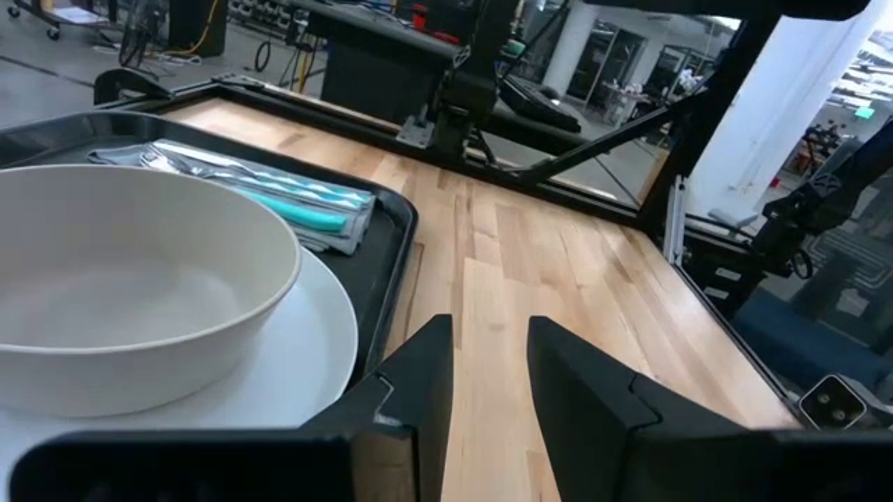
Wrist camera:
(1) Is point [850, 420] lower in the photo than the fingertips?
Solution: yes
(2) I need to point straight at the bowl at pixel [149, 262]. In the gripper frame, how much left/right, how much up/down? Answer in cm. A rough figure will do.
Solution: 21 to the left and 5 down
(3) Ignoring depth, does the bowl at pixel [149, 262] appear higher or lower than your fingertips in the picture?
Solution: higher
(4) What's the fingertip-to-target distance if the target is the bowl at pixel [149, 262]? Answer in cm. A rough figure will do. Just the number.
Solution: 28
